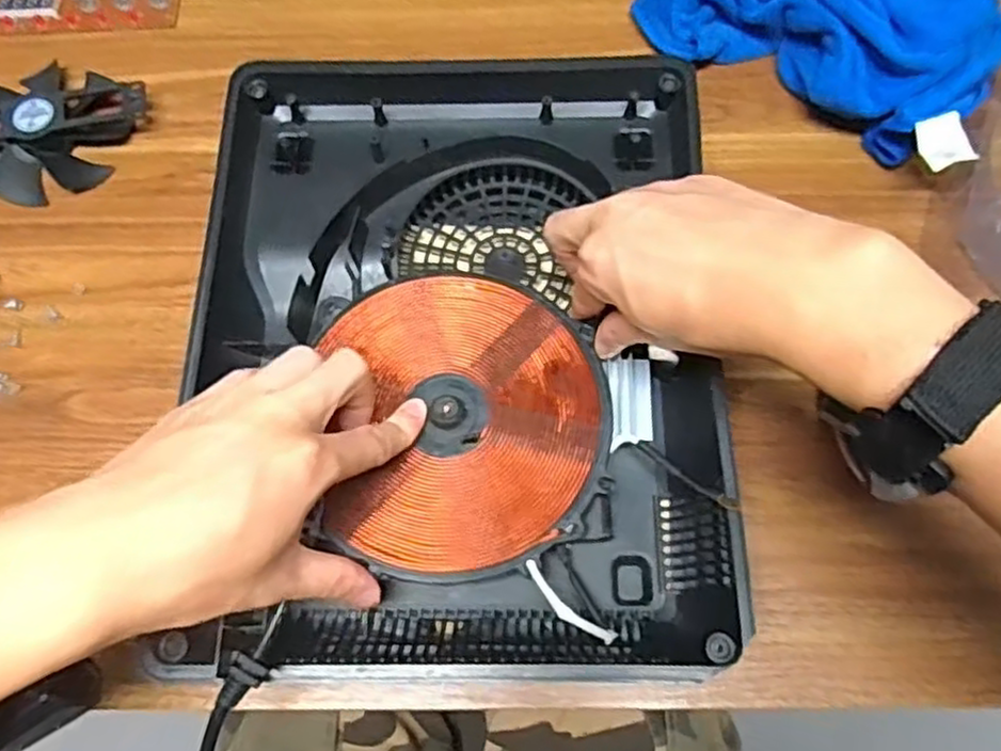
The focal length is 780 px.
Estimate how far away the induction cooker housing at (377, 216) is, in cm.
41.8
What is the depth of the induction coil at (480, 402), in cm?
38.6
